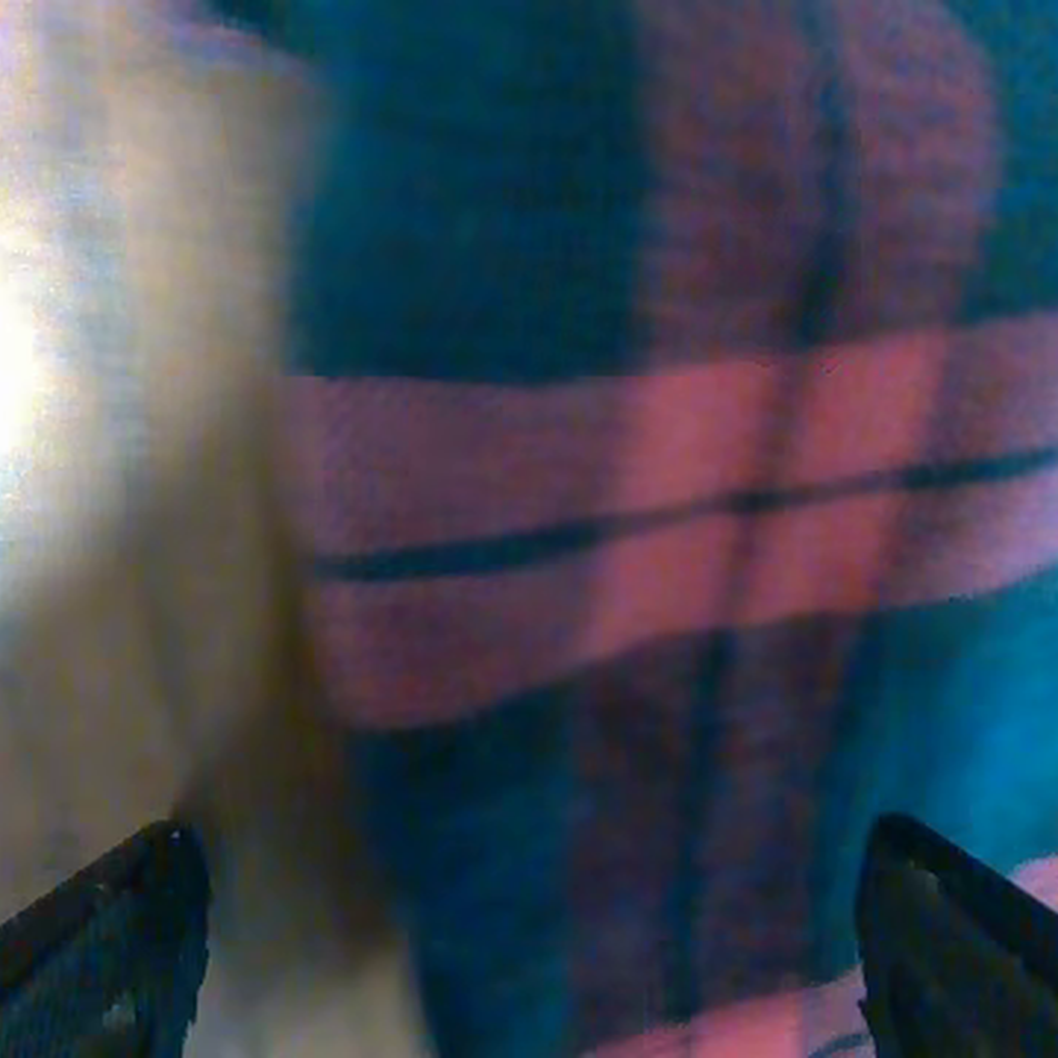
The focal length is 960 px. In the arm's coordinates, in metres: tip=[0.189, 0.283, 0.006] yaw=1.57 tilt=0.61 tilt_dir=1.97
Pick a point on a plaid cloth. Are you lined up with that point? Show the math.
Plaid cloth: at (886, 442)
Where the gripper would land if it went straight down: (500, 868)
Error right in the image ≈ 0.029 m
Error up in the image ≈ 0.043 m
Image right, in the arm's axes = (cos(yaw), sin(yaw)) = (cos(1.57), sin(1.57)) = (0.001, 1.000)
Image up, in the arm's axes = (-sin(yaw), cos(yaw)) = (-1.000, 0.001)
Move = error right · image right + error up · image up = 0.029 · (0.001, 1.000) + 0.043 · (-1.000, 0.001) = (-0.043, 0.029) m
Target = tip + move = (0.189, 0.283) + (-0.043, 0.029) = (0.146, 0.312) m
Distance to move = √((-0.043)² + 0.029²) = 0.052 m
Lined up (within 0.02 m)? 0.052 ≥ 0.02, so no
